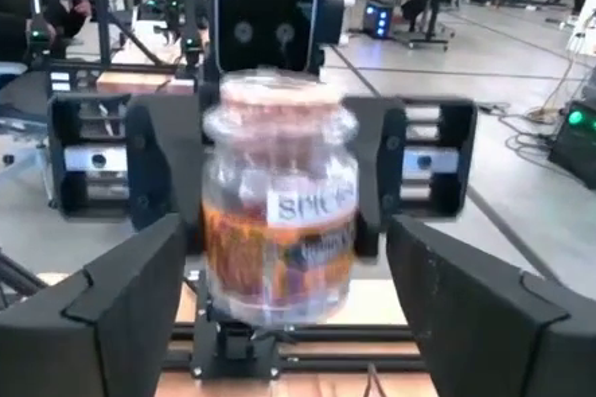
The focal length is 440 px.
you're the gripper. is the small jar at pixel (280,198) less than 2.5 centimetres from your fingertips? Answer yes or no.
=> yes
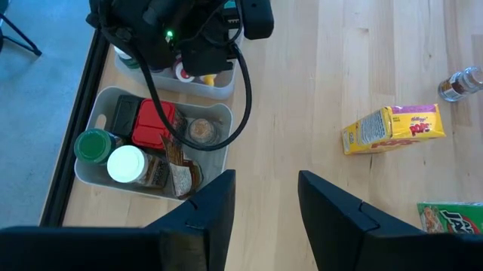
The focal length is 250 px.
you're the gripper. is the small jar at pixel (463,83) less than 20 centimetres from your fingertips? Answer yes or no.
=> no
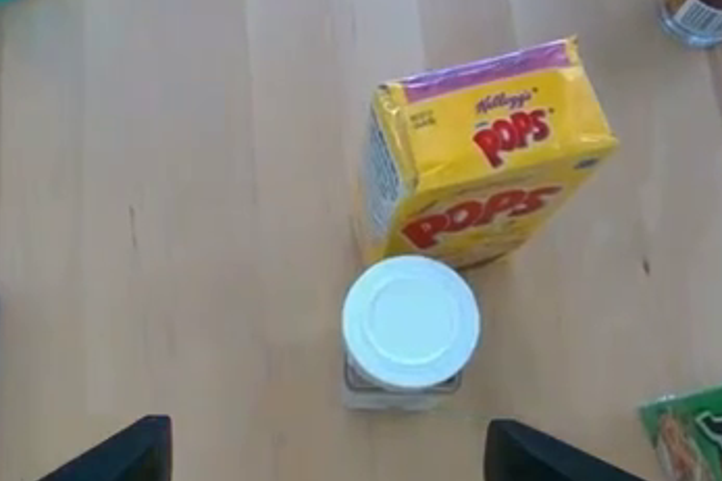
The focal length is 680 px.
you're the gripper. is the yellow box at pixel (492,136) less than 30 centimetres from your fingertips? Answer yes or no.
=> yes
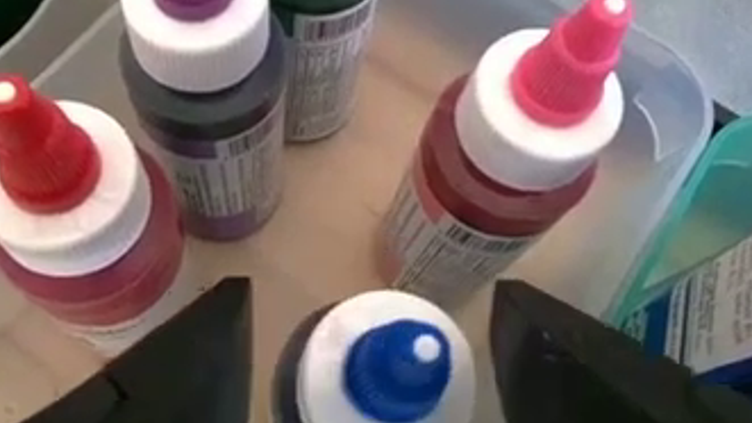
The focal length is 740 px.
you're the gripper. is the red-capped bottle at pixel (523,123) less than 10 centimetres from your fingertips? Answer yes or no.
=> yes
